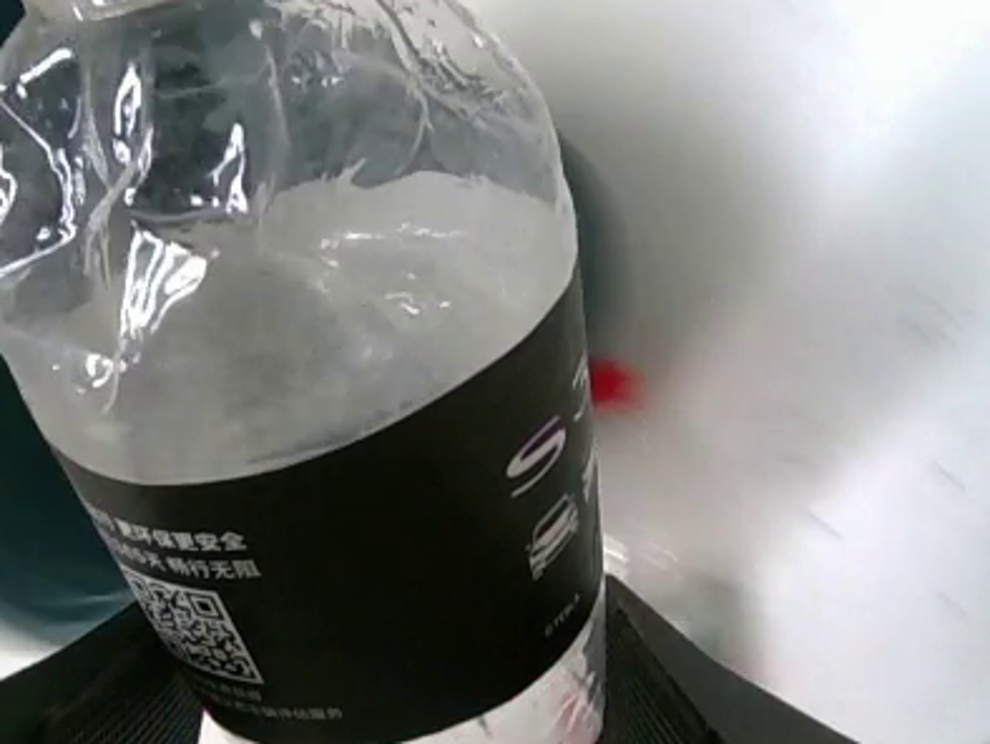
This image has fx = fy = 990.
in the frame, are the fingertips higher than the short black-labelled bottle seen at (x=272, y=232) no
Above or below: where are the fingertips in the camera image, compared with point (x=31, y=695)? above
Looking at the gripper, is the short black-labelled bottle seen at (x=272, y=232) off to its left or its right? left
